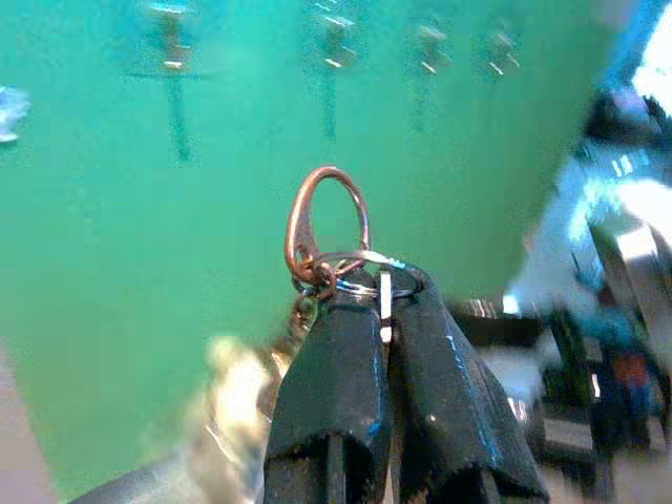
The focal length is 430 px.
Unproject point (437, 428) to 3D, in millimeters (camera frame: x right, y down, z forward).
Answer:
(13, 24, 59)

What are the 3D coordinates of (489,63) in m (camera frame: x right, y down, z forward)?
(0.136, -0.171, 0.389)

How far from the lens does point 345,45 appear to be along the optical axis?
283mm

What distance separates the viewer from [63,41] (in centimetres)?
18.7

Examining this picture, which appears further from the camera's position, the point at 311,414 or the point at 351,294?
the point at 351,294

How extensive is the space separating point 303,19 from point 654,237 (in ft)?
0.715

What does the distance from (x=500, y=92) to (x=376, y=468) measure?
0.435 metres

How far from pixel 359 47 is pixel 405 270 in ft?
0.802

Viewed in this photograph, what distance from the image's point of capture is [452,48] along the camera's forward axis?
1.146ft

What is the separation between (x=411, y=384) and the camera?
0.065m

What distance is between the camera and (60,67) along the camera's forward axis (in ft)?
0.623

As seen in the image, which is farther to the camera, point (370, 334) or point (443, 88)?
point (443, 88)

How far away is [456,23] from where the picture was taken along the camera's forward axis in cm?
33.9

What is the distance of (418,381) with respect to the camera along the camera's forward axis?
64mm

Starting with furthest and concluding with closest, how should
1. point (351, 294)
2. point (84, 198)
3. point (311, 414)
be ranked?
point (84, 198)
point (351, 294)
point (311, 414)

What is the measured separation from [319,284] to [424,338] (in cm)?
3.1

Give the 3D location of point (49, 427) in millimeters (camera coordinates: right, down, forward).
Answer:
(-186, 113, 273)

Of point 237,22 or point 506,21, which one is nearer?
point 237,22

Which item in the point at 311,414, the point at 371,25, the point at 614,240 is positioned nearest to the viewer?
the point at 311,414

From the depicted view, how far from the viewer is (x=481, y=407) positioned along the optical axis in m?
0.061

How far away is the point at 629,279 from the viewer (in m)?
0.133

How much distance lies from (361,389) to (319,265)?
38 millimetres
